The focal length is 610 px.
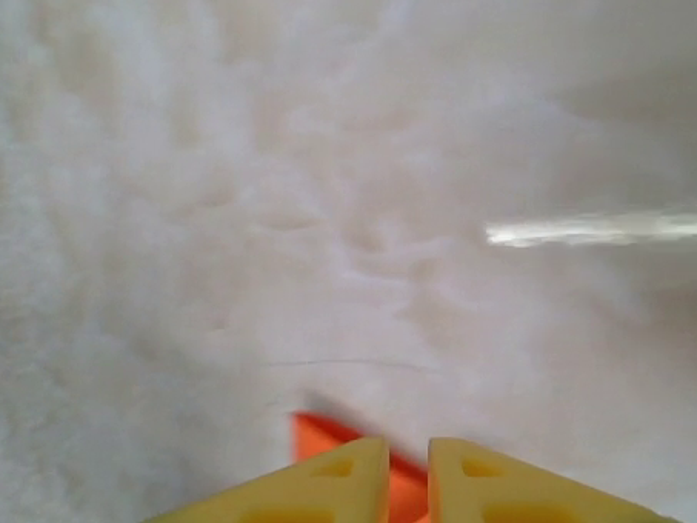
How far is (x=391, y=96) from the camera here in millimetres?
150

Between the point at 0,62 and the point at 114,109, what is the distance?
0.158 m

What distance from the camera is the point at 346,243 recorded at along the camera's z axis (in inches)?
6.71

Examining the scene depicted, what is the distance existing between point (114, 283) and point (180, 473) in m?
0.091

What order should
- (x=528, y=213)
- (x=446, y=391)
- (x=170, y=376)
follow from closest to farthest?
(x=528, y=213) → (x=446, y=391) → (x=170, y=376)

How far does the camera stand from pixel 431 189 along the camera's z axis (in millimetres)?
146

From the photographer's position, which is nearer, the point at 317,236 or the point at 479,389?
the point at 479,389

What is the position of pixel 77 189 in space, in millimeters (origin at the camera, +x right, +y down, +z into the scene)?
(-133, -36, 310)

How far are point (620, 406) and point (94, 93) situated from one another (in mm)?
257

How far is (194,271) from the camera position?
23.5cm

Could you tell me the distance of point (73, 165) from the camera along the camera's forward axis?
0.310 m

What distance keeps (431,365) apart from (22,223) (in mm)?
319

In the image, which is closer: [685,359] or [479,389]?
[685,359]

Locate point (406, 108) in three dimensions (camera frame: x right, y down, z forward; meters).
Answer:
(0.014, -0.038, 0.147)

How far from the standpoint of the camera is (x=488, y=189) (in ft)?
0.439

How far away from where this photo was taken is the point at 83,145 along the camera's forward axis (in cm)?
29.7

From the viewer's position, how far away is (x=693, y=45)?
0.098 m

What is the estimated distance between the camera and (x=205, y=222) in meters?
0.224

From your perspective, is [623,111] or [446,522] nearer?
[446,522]

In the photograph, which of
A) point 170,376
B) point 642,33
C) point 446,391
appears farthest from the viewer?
point 170,376

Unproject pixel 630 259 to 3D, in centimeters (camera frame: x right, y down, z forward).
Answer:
(5.4, 0.0, 11.2)

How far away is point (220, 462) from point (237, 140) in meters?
0.125

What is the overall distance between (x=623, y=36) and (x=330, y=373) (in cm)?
12.2
